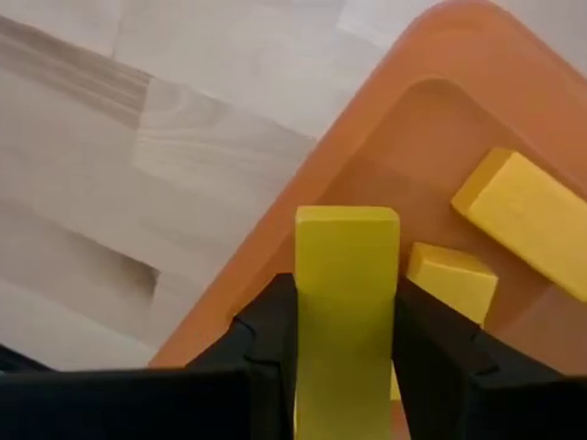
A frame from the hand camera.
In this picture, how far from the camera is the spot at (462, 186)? 16.5 cm
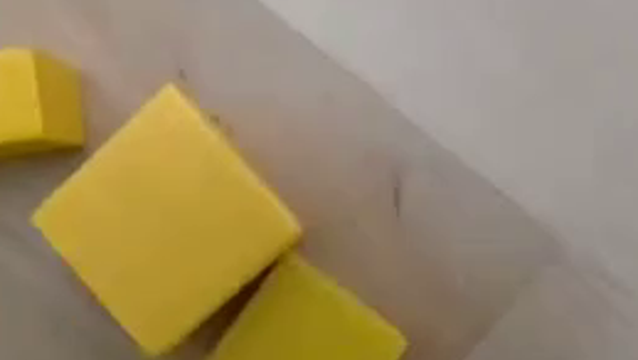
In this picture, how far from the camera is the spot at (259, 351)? 13.2 cm
